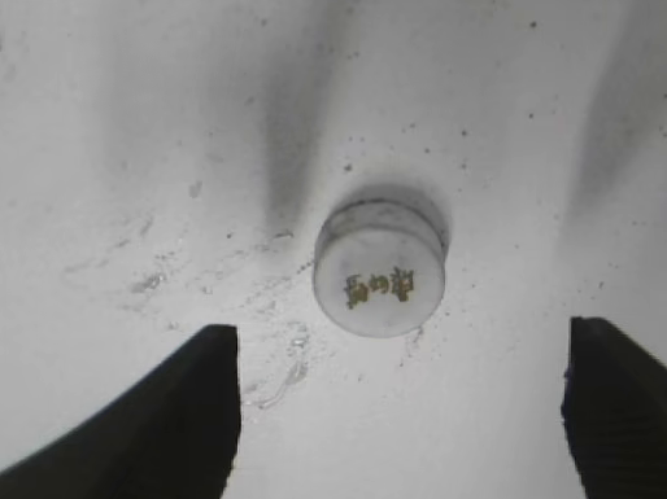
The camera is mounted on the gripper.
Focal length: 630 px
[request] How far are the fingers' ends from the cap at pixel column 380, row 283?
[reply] Approximately 2.1cm.
